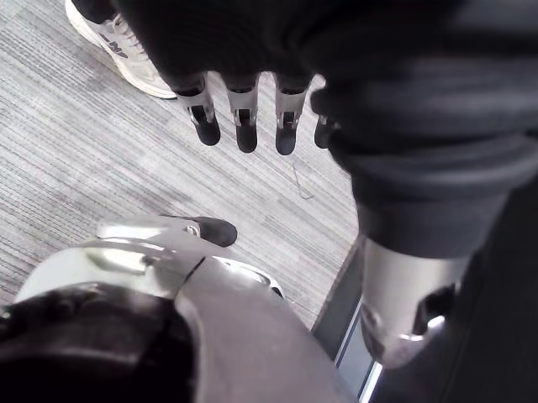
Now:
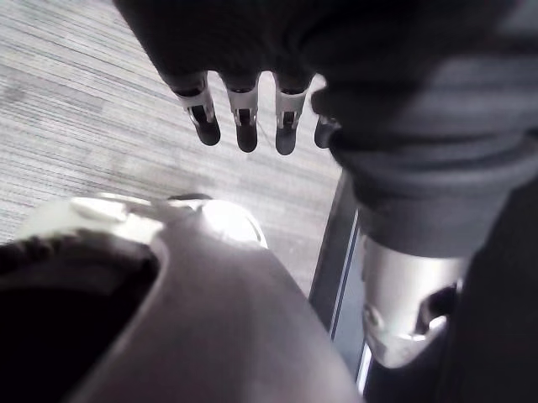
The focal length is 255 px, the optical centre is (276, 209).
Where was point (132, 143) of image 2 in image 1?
[183, 159]
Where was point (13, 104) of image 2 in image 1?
[92, 93]
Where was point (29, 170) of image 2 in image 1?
[81, 154]
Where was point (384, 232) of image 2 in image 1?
on the gripper
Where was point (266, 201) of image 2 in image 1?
[284, 246]
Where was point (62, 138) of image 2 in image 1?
[124, 135]
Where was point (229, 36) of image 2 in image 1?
on the gripper
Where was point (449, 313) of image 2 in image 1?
on the gripper
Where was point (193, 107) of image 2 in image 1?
on the gripper
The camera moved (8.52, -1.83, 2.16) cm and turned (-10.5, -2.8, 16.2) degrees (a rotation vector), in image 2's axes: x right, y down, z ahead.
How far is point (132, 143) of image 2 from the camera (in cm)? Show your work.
Match in image 1: (183, 159)
Lens distortion: small
With the camera's turn undone = (183, 159) rotated by (10.5, 2.8, -16.2) degrees = (176, 138)
Shift in x = 176 - 132 = 44 px
Pixels from centre = 176 - 276 = -100 px
Depth = (focal length * move right - pixels from centre * move ahead) / shift = (255 * 8.52 - (-100) * 2.16) / 44 = (2172.6 - (-216)) / 44 = 2388.6 / 44 = 54.3 cm
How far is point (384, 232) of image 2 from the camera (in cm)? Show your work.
Match in image 1: it moves with the camera, so can't triangulate
Depth by eye ~ 7.6 cm
